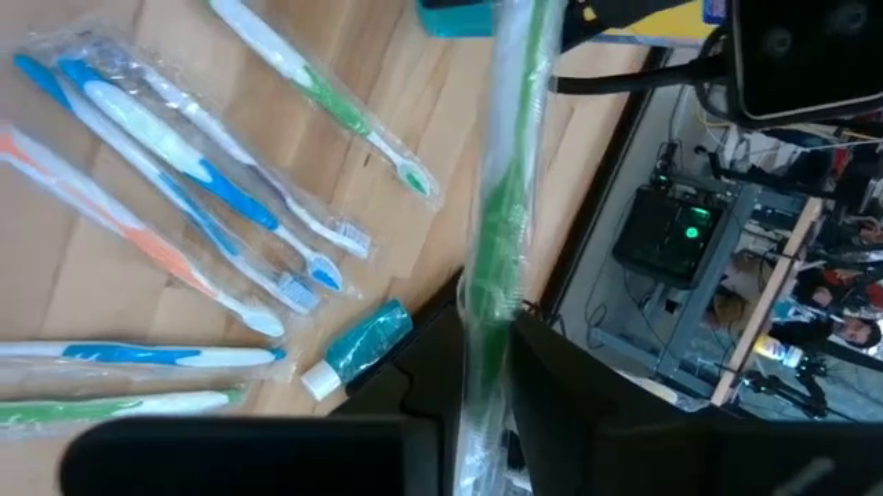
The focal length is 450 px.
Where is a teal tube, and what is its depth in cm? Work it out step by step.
Location: (362, 346)
Edges: (306, 386), (406, 310)
Span in the image = sqrt((406 - 306)^2 + (386 - 310)^2) = 126 px
Real span ≈ 9.3 cm
Depth = focal length * real span / span in the image = 450 * 9.3 / 126 = 33.2 cm
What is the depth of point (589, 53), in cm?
42.5
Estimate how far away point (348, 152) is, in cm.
28.3
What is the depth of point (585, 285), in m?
2.77
